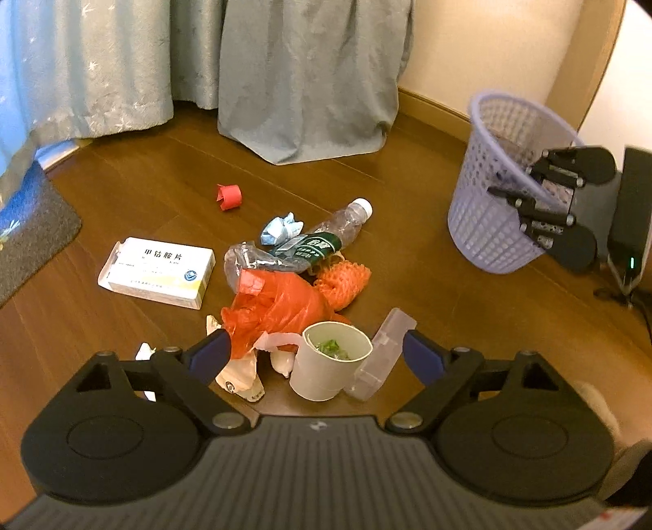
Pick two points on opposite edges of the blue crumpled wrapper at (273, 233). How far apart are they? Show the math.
Actual size: about 5.4 cm
Edges: (260, 241), (296, 221)
Size in the image = sqrt((296 - 260)^2 + (241 - 221)^2) = 41 px
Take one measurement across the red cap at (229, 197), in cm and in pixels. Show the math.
Actual size: about 3.6 cm
Edges: (229, 185), (229, 210)
Size in the image = 210 - 185 = 25 px
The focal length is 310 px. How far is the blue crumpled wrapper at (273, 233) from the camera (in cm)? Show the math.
Distance from the camera = focal length * actual size / size in the image = 310 * 5.4 / 41 = 40.8 cm
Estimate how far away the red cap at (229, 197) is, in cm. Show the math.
Distance from the camera = focal length * actual size / size in the image = 310 * 3.6 / 25 = 44.6 cm
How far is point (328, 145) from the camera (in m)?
0.561
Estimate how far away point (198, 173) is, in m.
0.482
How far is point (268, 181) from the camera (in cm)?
48.8
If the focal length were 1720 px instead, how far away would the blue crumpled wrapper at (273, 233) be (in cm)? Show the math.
Distance from the camera = focal length * actual size / size in the image = 1720 * 5.4 / 41 = 226.5 cm
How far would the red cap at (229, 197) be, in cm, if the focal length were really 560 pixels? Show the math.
Distance from the camera = focal length * actual size / size in the image = 560 * 3.6 / 25 = 80.6 cm
